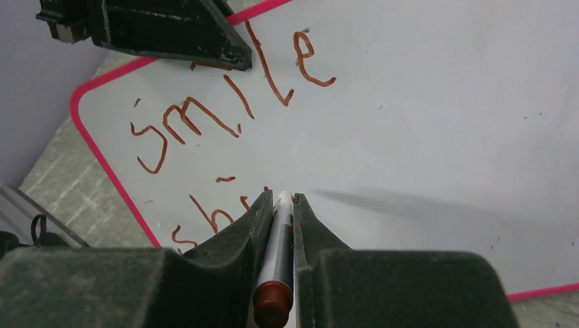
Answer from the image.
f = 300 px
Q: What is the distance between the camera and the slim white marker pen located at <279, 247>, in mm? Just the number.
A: 97
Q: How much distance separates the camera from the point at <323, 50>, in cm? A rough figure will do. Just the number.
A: 19
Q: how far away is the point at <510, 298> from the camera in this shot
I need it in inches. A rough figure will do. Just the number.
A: 10
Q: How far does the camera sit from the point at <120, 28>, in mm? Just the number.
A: 168
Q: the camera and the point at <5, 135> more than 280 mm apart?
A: Yes.
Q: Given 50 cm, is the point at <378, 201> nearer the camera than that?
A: Yes.
